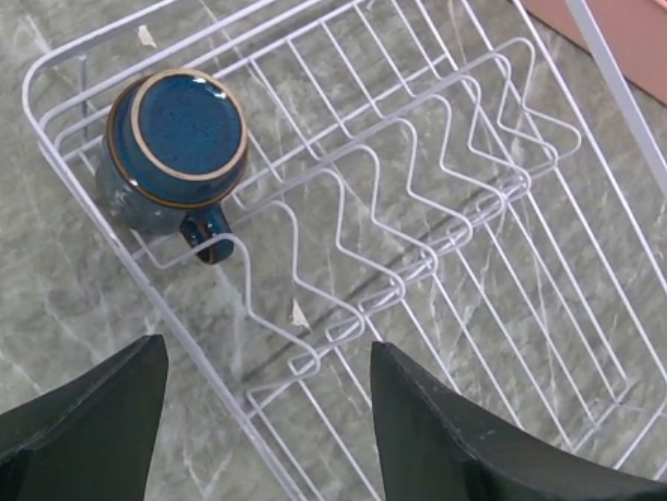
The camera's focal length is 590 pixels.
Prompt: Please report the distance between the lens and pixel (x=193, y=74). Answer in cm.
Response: Close to 25.4 cm.

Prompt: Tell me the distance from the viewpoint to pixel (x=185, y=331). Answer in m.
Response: I'd say 0.336 m.

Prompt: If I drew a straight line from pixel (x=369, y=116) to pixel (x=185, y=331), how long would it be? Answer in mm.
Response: I get 200 mm.

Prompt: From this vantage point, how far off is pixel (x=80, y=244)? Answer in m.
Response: Close to 0.321 m.

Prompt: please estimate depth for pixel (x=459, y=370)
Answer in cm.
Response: Somewhere near 43.4 cm.

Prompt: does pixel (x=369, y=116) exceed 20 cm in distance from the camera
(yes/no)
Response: Yes

